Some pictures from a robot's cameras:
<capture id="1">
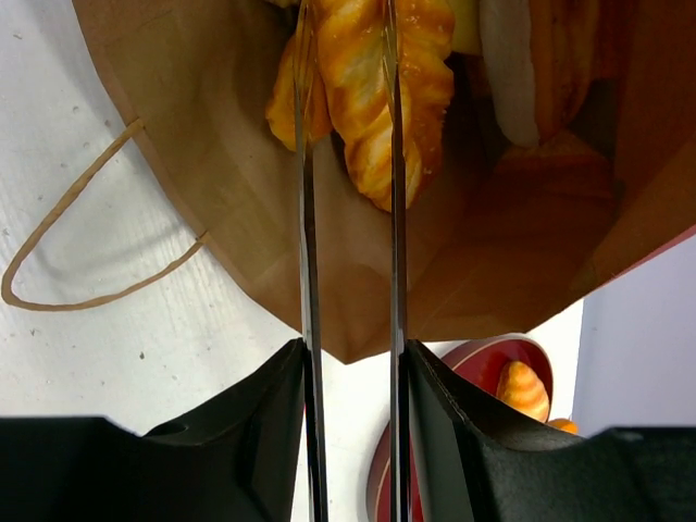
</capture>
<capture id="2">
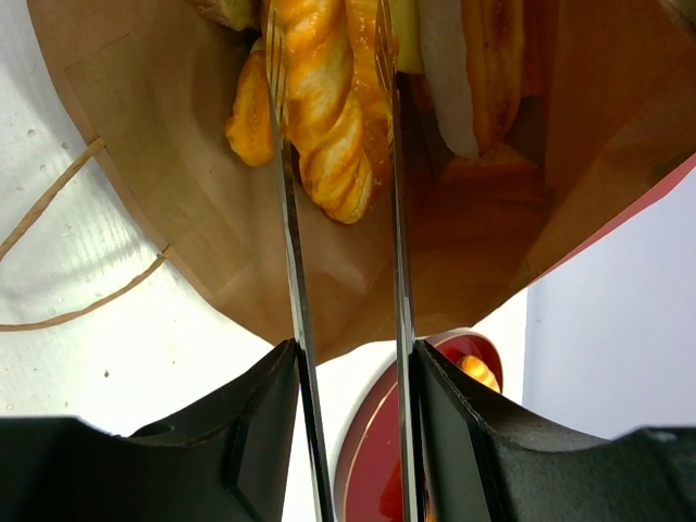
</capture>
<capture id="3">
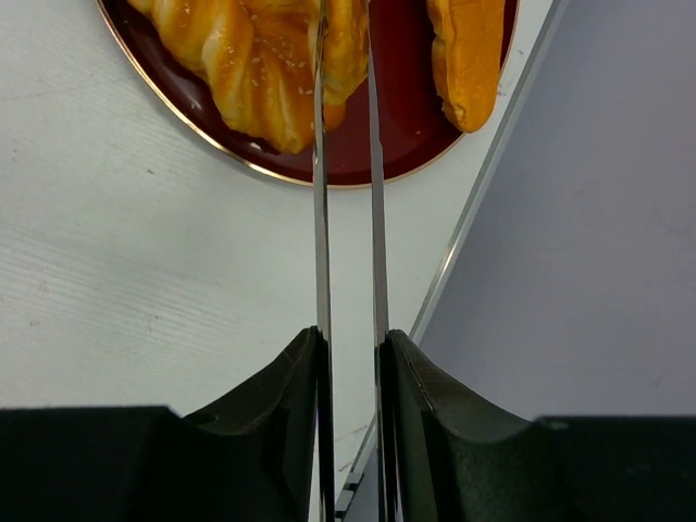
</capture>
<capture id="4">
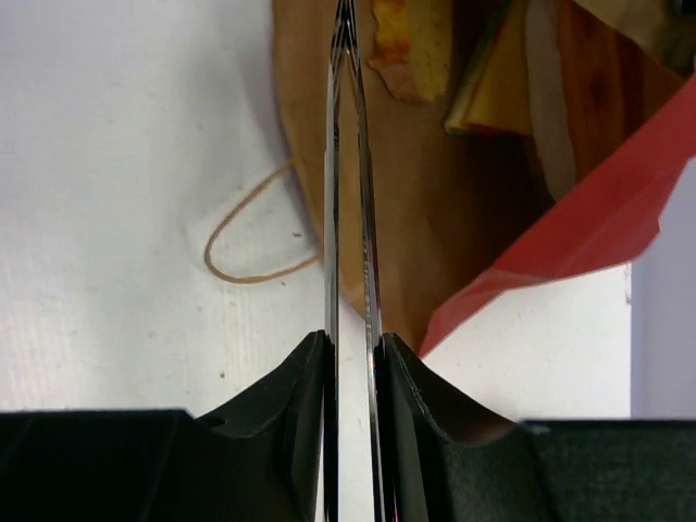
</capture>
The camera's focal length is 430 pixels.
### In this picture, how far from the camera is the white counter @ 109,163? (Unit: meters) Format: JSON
{"estimate_m": 0.278}

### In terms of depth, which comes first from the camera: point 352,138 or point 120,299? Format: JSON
{"estimate": "point 120,299"}

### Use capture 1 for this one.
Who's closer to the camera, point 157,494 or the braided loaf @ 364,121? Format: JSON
{"estimate": "point 157,494"}

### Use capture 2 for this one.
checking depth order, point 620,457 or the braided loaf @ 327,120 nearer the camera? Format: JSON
{"estimate": "point 620,457"}

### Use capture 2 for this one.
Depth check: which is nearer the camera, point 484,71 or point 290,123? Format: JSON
{"estimate": "point 290,123"}

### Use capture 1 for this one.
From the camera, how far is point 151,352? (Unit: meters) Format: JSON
{"estimate_m": 0.276}

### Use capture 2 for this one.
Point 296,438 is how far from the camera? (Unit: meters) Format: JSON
{"estimate_m": 0.403}

